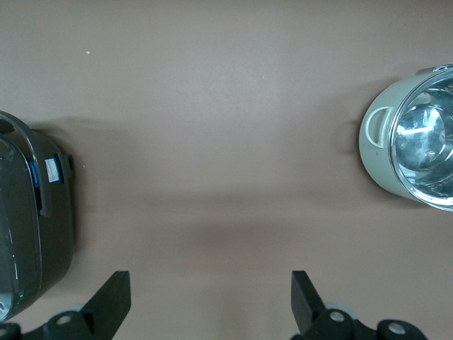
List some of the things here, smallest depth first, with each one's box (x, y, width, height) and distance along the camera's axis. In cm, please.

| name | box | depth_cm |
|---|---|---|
| black plastic container | [0, 111, 73, 210] | 47.9 |
| white pot | [359, 64, 94, 146] | 55.7 |

